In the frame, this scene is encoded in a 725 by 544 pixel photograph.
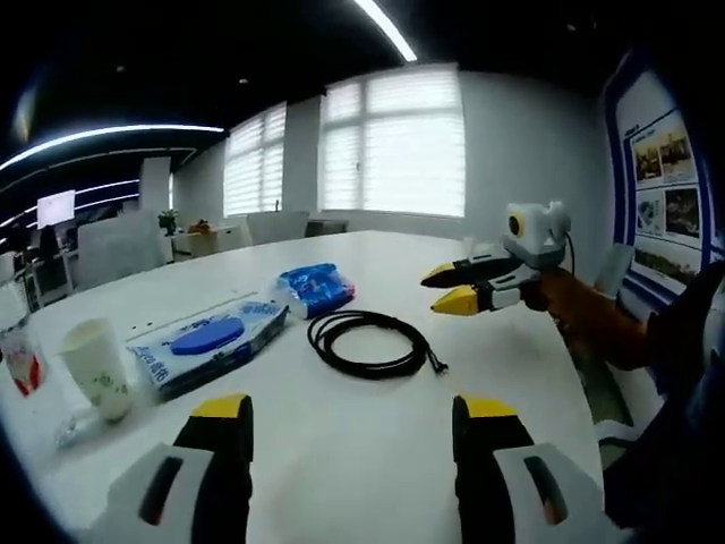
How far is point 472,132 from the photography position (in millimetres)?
1720

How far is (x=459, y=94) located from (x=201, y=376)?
8.969 ft

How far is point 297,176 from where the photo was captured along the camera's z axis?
9.142 ft

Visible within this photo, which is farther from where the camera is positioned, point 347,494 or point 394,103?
point 394,103

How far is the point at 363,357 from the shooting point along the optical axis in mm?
265

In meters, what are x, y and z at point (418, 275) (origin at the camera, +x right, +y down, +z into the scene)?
(0.153, -0.032, 0.611)

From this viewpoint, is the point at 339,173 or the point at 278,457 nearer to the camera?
the point at 278,457

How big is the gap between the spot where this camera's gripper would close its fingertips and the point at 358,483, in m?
0.076

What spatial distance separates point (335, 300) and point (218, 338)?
0.661ft

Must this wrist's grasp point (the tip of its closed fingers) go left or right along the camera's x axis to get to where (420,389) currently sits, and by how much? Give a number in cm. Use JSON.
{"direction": "right", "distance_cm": 6.2}

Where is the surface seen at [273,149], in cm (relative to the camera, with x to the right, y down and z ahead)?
(-127.2, -205.9, 295.7)

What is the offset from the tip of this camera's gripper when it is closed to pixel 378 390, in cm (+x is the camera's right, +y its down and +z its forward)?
(2.1, 4.6, 8.8)

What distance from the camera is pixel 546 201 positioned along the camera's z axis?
61.23 inches

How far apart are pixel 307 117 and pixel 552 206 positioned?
3.253 meters

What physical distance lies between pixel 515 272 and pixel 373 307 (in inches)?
9.35

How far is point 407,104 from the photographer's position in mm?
1938

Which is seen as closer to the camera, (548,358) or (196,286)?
(548,358)

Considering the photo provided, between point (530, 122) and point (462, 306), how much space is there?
243.5 cm

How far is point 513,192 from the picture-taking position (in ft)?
5.598

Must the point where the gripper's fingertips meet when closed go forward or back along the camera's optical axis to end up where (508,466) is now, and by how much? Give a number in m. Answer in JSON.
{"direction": "back", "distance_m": 0.077}

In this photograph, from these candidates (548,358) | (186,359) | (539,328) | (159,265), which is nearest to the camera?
(186,359)

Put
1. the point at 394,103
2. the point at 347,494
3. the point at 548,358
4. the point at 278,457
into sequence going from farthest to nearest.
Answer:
the point at 394,103 > the point at 548,358 > the point at 278,457 > the point at 347,494

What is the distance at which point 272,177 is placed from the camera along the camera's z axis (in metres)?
3.091

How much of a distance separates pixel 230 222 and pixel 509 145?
4.345 metres

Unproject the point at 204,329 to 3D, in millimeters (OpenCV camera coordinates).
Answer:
(-204, 54, 265)

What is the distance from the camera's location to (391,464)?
13.3 centimetres

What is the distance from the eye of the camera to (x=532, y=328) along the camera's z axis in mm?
323
